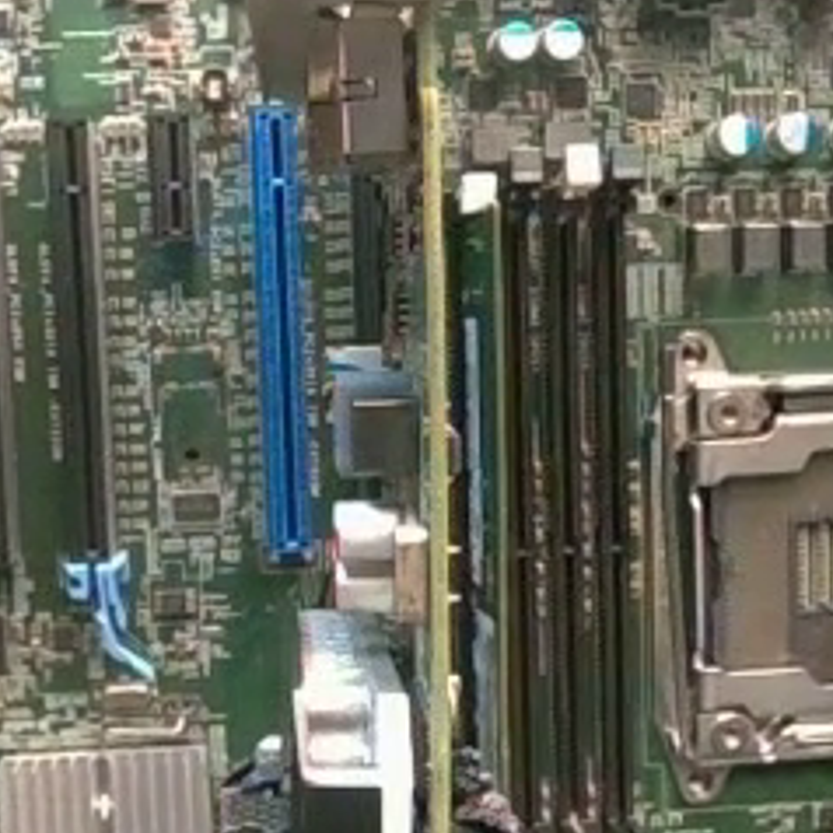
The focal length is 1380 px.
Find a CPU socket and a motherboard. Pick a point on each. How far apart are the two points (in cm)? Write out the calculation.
CPU socket: pixel (813, 526), depth ≈ 29.5 cm
Motherboard: pixel (813, 152), depth ≈ 28.9 cm
Difference in the image plane ≈ 7.9 cm
Depth difference = 29.5 − 28.9 = 0.6 cm
Straight-line distance = √(difference in the image plane² + depth difference²) = √(7.9² + 0.6²) = 7.9 cm
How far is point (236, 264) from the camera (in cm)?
28.6
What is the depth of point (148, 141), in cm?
28.0
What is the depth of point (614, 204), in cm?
28.1
